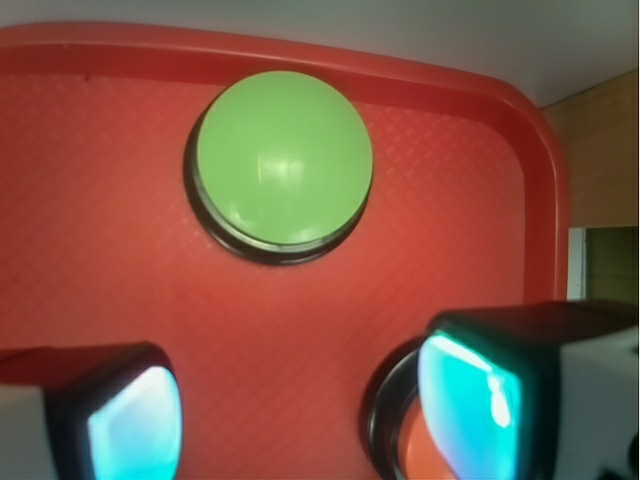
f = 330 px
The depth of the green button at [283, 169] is 12.6 centimeters.
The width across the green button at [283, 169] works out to 6.9 centimeters.
